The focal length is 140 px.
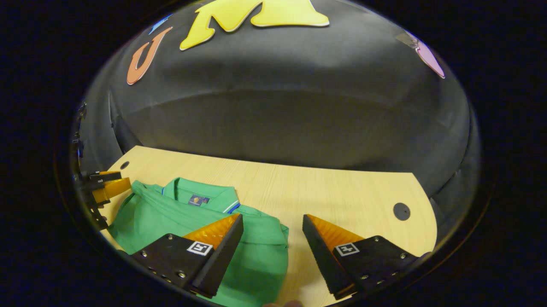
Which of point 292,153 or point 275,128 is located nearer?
point 275,128

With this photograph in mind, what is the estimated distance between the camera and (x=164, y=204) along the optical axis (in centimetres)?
18.6

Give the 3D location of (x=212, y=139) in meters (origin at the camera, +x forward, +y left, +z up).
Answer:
(0.319, 0.155, 0.052)

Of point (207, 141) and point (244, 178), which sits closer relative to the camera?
point (244, 178)

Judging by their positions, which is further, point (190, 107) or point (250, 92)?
point (190, 107)

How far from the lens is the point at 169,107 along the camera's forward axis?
10.78 inches

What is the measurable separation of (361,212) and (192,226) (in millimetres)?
286

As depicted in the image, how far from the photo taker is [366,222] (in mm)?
168

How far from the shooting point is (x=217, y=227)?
0.105 metres

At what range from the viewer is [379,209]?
18.6 centimetres

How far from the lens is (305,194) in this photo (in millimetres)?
239

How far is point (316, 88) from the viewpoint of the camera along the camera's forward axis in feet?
0.658

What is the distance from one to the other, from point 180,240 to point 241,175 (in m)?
0.223

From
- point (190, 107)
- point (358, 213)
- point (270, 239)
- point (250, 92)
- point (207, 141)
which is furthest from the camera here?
point (207, 141)

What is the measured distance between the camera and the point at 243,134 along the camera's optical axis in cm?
29.4

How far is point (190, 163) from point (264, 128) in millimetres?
225

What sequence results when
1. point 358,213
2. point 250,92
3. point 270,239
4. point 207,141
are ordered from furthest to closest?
point 207,141 > point 250,92 > point 358,213 > point 270,239

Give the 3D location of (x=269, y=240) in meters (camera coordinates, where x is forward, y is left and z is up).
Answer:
(0.152, 0.006, -0.126)

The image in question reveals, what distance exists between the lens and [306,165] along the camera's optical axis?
0.318m

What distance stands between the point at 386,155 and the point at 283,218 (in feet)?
0.950

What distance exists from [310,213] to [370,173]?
201 millimetres

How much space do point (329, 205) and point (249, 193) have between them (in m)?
0.147

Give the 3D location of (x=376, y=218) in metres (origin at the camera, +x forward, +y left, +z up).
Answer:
(0.169, -0.184, -0.126)
